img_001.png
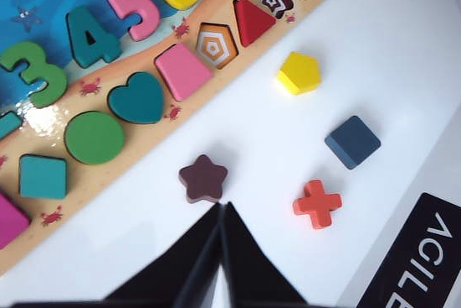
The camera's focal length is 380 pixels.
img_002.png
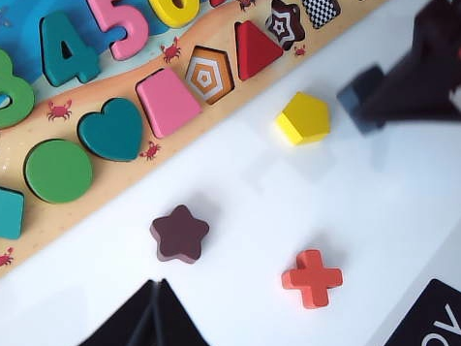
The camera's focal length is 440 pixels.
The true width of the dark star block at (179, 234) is 3.4 centimetres.
